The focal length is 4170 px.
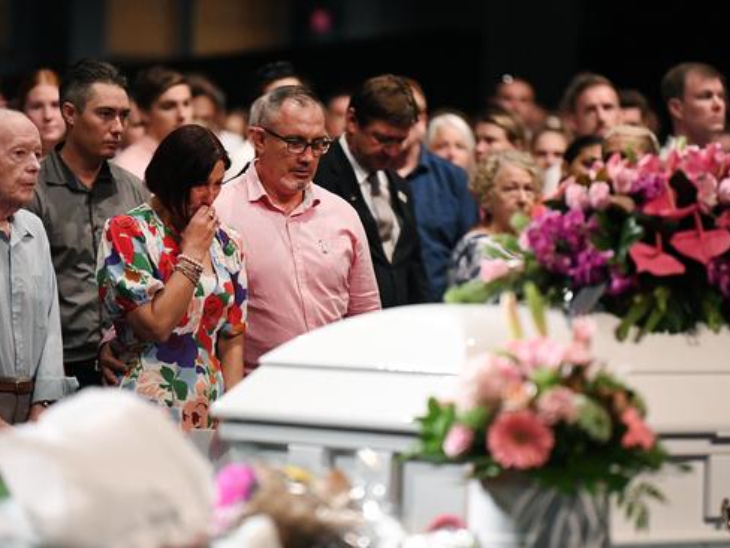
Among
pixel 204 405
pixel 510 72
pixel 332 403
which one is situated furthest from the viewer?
pixel 510 72

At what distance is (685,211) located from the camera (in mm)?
8263

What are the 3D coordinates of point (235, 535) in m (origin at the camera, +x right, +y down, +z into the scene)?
(-0.20, 0.39, 6.28)

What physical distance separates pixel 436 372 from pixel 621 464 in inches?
43.2

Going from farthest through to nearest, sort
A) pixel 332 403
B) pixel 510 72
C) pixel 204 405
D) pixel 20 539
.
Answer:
1. pixel 510 72
2. pixel 204 405
3. pixel 332 403
4. pixel 20 539

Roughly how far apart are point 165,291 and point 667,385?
2.38 m

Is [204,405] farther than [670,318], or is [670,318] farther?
[204,405]

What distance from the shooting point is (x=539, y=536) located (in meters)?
7.13

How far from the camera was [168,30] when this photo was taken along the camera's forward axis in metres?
31.0

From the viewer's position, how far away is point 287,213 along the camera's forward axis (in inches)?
450

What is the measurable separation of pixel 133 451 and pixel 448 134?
11455mm

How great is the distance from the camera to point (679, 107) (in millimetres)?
16291

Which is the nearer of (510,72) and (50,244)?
(50,244)

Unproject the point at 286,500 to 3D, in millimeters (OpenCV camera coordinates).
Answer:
(-128, 369, 6780)

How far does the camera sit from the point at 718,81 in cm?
1628

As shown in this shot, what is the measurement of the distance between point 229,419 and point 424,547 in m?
1.16

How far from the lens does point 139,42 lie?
30285 millimetres

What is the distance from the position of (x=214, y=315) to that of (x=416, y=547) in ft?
11.7

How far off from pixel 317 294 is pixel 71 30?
1714 cm

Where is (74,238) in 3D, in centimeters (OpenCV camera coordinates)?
(-84, -10, 1203)

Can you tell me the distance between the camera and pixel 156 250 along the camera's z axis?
10.4 meters

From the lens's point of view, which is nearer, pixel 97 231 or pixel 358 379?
pixel 358 379

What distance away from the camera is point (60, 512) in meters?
5.83
